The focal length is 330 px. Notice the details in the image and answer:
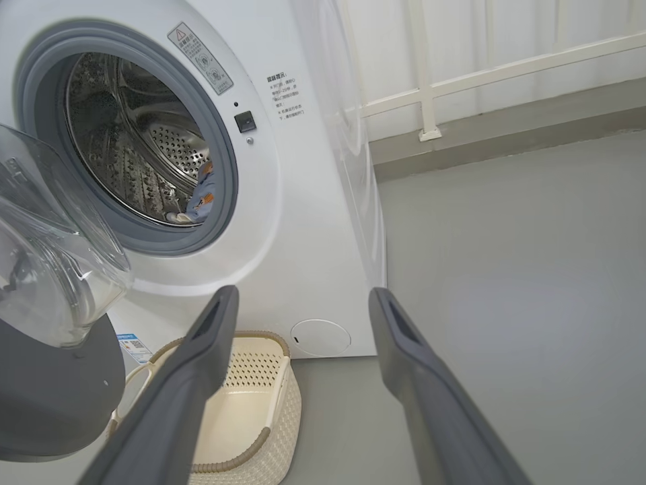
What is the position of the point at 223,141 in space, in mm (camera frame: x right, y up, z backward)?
(-123, 124, -395)

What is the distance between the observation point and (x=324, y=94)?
36.5cm

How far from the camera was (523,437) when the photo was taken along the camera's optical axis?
1.424 ft

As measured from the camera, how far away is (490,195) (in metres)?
0.924

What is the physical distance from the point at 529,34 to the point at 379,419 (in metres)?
1.117

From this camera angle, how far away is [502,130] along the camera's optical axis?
42.07 inches

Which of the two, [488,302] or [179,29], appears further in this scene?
[488,302]

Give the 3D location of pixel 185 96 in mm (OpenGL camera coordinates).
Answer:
(-157, 167, -361)

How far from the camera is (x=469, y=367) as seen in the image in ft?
1.750

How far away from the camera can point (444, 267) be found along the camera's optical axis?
741 millimetres

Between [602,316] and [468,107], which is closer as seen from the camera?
[602,316]

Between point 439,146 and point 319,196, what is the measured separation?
2.744 feet

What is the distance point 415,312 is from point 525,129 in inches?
29.24

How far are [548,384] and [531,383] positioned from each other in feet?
0.064

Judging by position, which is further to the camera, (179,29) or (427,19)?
(427,19)

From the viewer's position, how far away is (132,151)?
69.4 cm

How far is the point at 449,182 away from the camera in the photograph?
104.2cm
